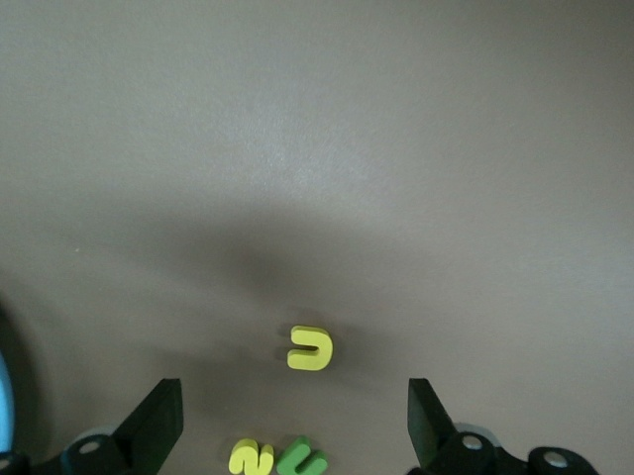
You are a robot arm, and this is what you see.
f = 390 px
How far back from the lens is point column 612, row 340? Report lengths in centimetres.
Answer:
24.9
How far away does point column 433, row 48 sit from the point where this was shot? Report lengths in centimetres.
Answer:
21.2
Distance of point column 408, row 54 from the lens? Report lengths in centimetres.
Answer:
21.1
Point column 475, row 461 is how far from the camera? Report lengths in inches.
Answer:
3.8
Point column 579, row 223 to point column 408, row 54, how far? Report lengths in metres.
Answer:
0.146
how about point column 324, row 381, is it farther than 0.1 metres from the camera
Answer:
yes
